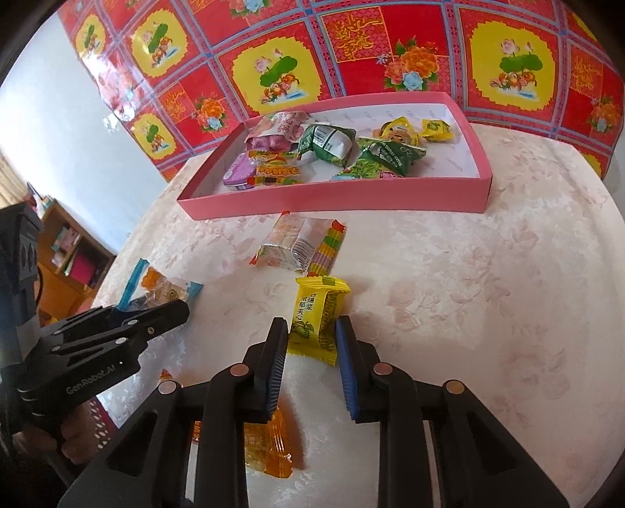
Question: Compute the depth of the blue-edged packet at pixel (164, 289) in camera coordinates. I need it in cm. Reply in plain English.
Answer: In this image, the depth of the blue-edged packet at pixel (164, 289) is roughly 16.5cm.

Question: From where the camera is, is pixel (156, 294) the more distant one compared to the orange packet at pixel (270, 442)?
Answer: yep

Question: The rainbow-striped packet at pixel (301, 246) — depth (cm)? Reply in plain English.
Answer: From the viewpoint of this photo, the rainbow-striped packet at pixel (301, 246) is 14.7cm away.

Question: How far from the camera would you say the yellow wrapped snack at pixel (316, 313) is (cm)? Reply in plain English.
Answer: In this image, the depth of the yellow wrapped snack at pixel (316, 313) is roughly 11.5cm.

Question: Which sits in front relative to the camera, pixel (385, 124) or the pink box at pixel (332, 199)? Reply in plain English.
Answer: Between pixel (385, 124) and the pink box at pixel (332, 199), the one that comes first in depth is the pink box at pixel (332, 199).

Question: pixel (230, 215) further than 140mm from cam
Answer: yep

